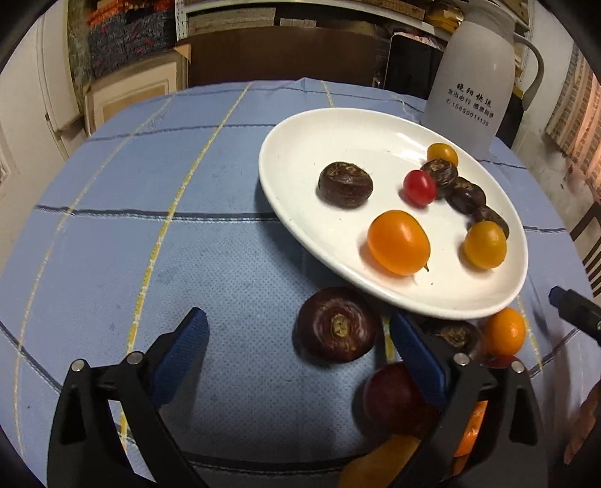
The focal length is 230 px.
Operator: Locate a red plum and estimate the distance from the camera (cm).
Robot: (394, 398), 7.7cm
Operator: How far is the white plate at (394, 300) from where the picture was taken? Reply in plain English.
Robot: It's roughly 9.8cm from the lens.
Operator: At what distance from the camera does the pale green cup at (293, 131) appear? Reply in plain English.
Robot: I don't see any pale green cup in this image.
